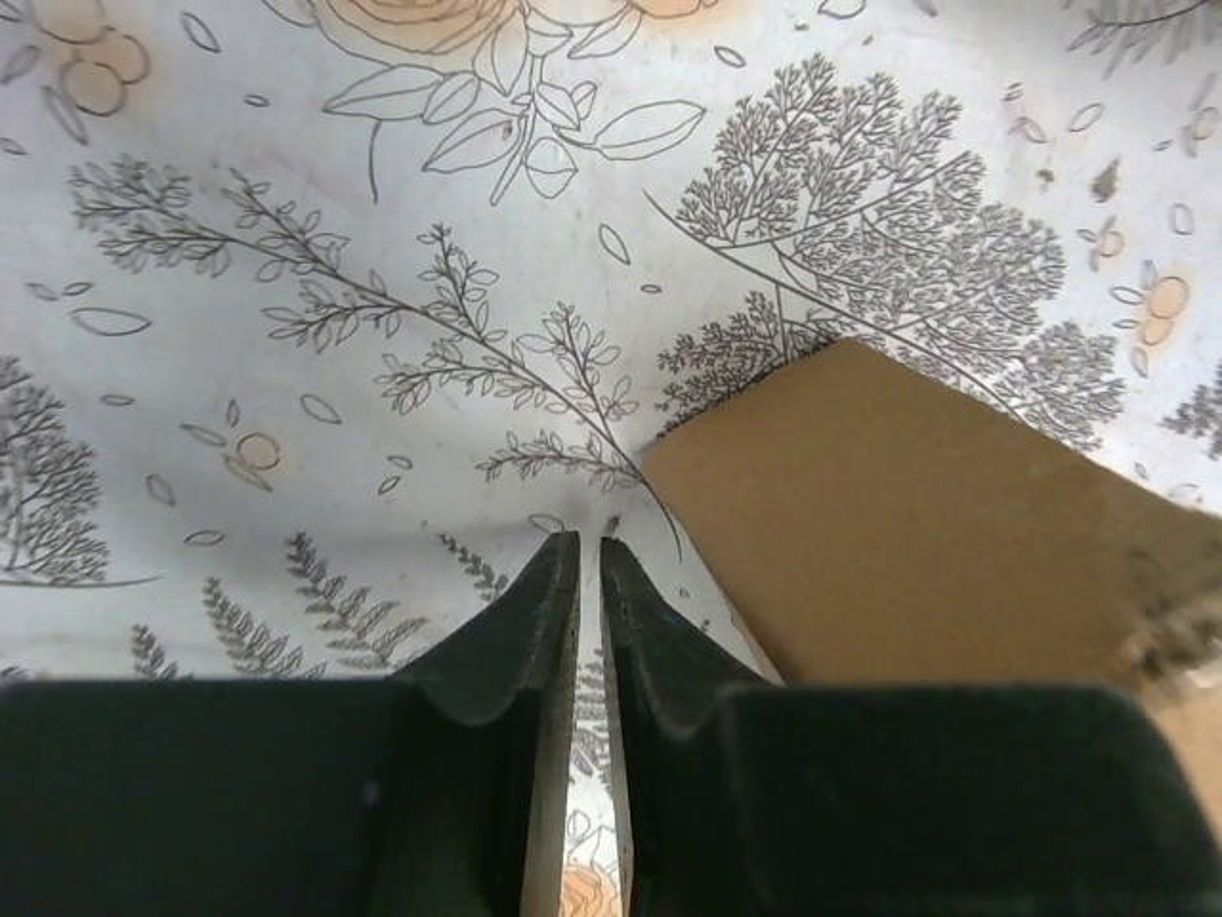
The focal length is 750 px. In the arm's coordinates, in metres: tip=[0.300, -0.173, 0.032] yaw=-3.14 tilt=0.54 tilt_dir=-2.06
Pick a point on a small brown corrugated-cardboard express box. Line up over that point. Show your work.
Small brown corrugated-cardboard express box: at (892, 533)
Spot straight below the gripper: (572, 523)
Gap right in the picture ≈ 0.032 m
Gap up in the picture ≈ 0.024 m
Picture right, in the arm's axes = (cos(yaw), sin(yaw)) = (cos(-3.14), sin(-3.14)) = (-1.000, -0.002)
Picture up, in the arm's axes = (-sin(yaw), cos(yaw)) = (0.002, -1.000)
Move = gap right · picture right + gap up · picture up = 0.032 · (-1.000, -0.002) + 0.024 · (0.002, -1.000) = (-0.032, -0.024) m
Target = tip + move = (0.300, -0.173) + (-0.032, -0.024) = (0.268, -0.197) m
Distance to move = √((-0.032)² + (-0.024)²) = 0.040 m
Lined up before moving (within 0.02 m)? 0.040 ≥ 0.02, so no
